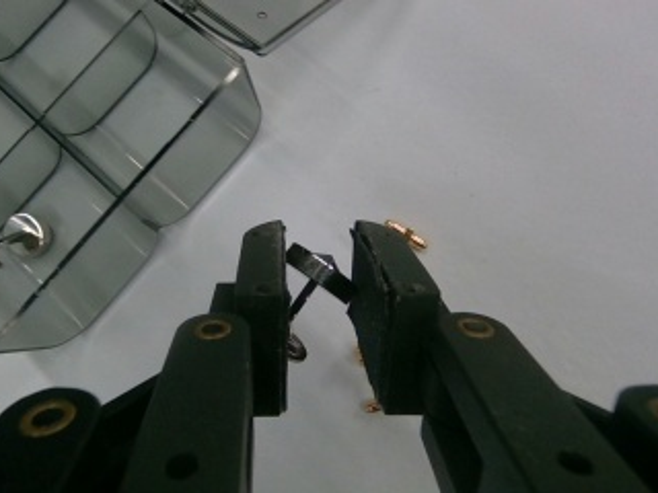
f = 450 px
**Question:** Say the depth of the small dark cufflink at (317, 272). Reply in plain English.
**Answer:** Along the camera's viewing axis, the small dark cufflink at (317, 272) is 9.5 cm out.

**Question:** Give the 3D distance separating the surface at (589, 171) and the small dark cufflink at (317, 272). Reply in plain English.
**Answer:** The real-world distance between the surface at (589, 171) and the small dark cufflink at (317, 272) is approximately 12.8 cm.

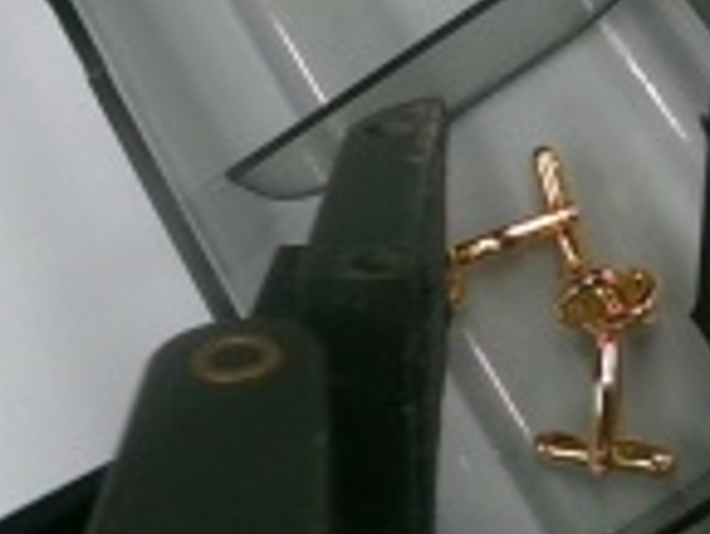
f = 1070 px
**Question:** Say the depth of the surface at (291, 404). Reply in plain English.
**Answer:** Along the camera's viewing axis, the surface at (291, 404) is 6.8 cm out.

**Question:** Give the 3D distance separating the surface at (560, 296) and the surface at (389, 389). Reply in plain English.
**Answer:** The real-world distance between the surface at (560, 296) and the surface at (389, 389) is approximately 6.3 cm.

